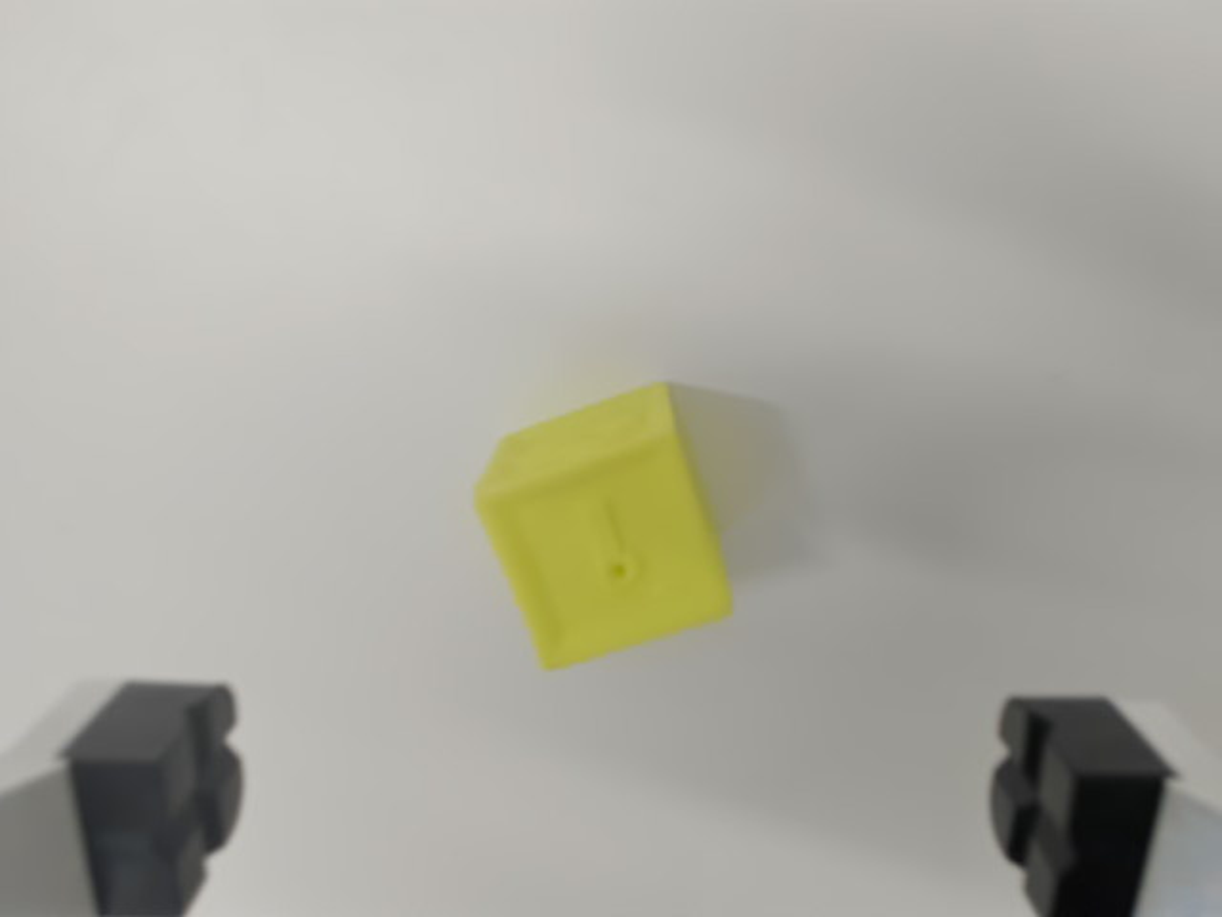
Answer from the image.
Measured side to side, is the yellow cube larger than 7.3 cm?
no
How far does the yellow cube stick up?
The yellow cube stands 5.3 cm high.
